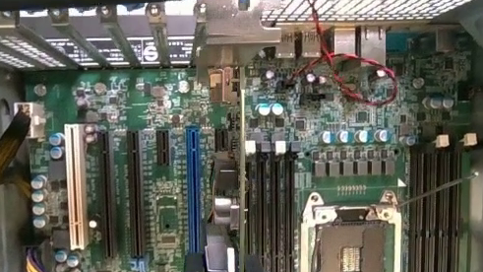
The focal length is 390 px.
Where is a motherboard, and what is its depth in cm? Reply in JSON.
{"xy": [135, 150], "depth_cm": 26.8}
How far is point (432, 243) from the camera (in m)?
0.288
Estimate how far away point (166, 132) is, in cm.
26.9
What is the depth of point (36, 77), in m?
0.272
